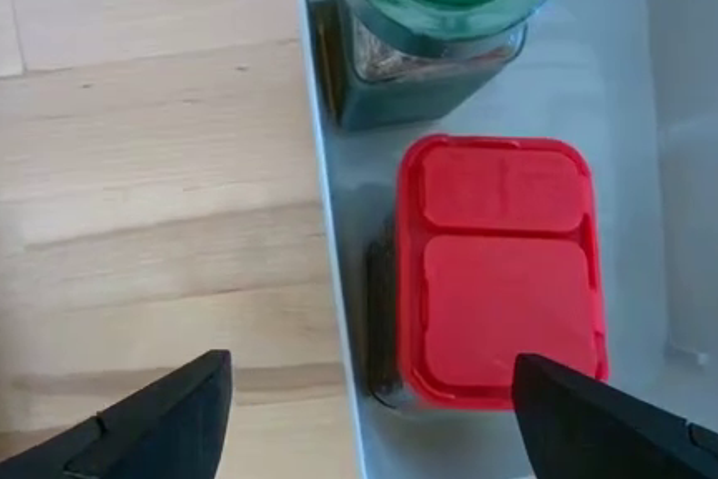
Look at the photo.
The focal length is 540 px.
the bin at <715, 193> offset from fingertips (cm) = right 12.5, up 2.1, forward 8.6
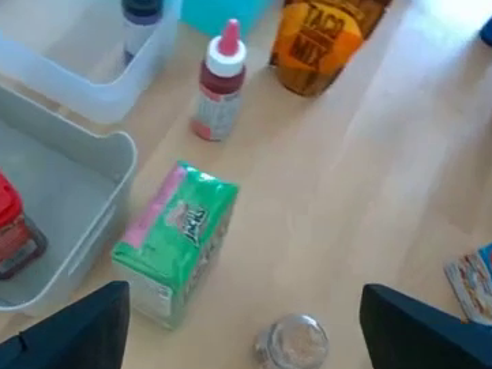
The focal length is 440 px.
the small round jar offset from fingertips (cm) = right 4.8, down 11.3, forward 14.4
